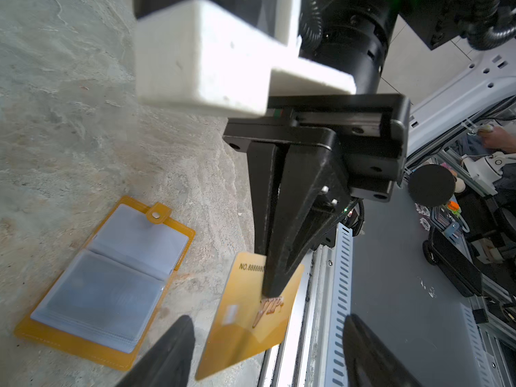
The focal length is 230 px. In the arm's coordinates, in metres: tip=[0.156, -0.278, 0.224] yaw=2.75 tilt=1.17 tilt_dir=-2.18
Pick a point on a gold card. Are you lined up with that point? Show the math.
Gold card: pixel (250, 322)
Where the gripper would land if lowered vertically: (239, 338)
Gap right in the image ≈ 0.007 m
Gap up in the image ≈ 0.008 m
Image right, in the arm's axes = (cos(yaw), sin(yaw)) = (cos(2.75), sin(2.75)) = (-0.924, 0.382)
Image up, in the arm's axes = (-sin(yaw), cos(yaw)) = (-0.382, -0.924)
Move = gap right × image right + gap up × image up = 0.007 × (-0.924, 0.382) + 0.008 × (-0.382, -0.924) = (-0.010, -0.005) m
New position = tip + move = (0.156, -0.278) + (-0.010, -0.005) = (0.146, -0.283) m
Distance to move = √((-0.010)² + (-0.005)²) = 0.011 m
Lined up (within 0.02 m)? 0.011 < 0.02, so yes
